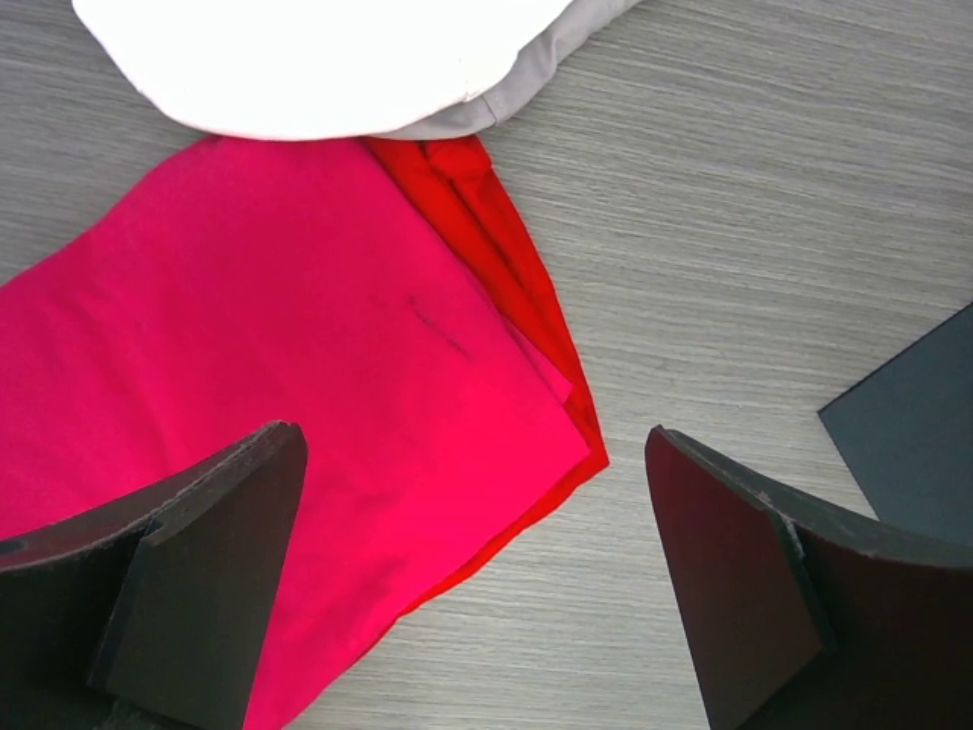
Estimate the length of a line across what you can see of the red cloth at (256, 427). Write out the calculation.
Physical span ≈ 22.0 cm
Edge pixels: (92, 228), (405, 608)
Span in pixels = sqrt((405 - 92)^2 + (608 - 228)^2) = 492 px
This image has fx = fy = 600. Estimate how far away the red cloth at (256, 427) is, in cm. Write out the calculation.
Depth = focal length * physical span / span in pixels = 600 * 22.0 / 492 = 26.8 cm
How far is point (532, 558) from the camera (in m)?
0.309
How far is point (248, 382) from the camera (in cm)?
26.5
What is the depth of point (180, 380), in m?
0.263
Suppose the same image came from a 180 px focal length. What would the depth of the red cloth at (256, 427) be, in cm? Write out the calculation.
Depth = focal length * physical span / span in pixels = 180 * 22.0 / 492 = 8.0 cm
